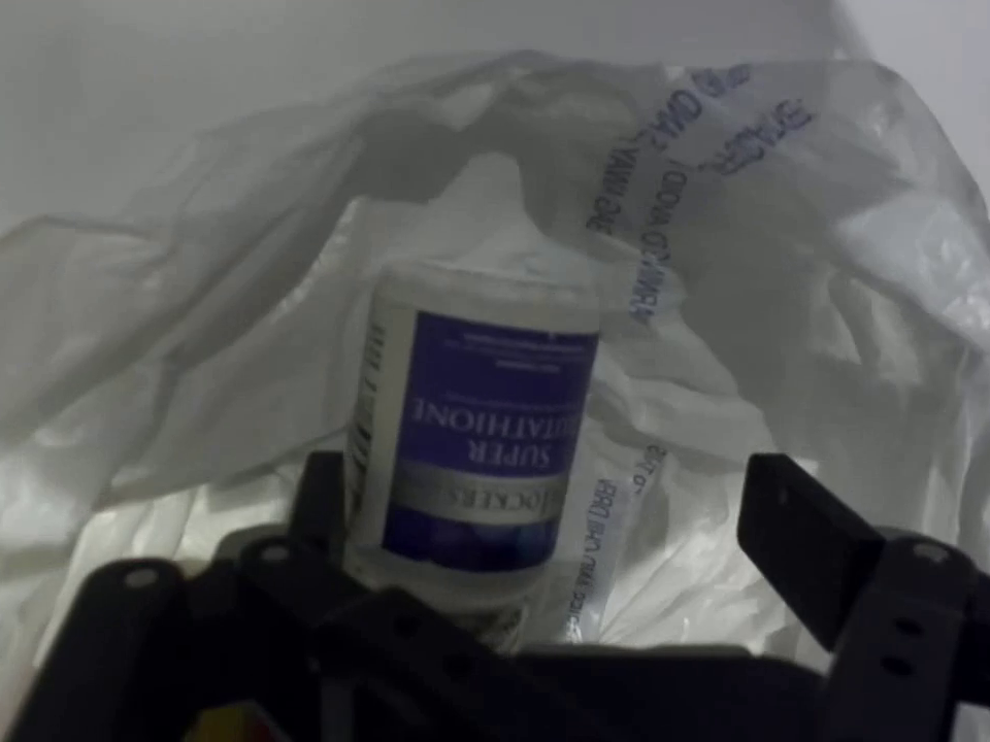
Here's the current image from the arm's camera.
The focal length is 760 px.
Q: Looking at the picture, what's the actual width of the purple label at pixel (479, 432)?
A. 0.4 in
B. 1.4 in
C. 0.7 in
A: B
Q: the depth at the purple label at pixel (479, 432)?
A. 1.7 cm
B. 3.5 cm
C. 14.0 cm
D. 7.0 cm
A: C
